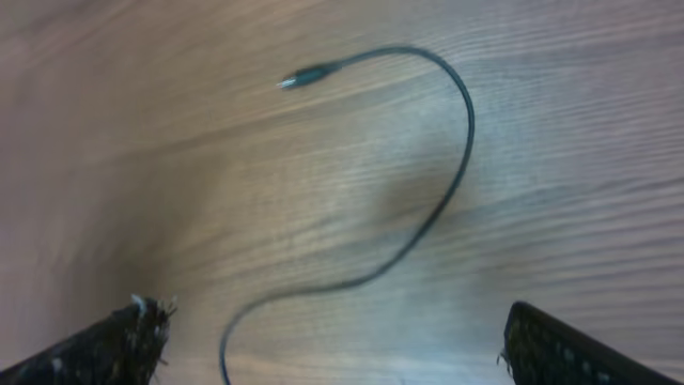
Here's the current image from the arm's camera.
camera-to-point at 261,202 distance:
0.31 m
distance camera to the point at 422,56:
0.27 m
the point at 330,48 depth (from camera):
0.29 m
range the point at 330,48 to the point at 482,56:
0.12 m
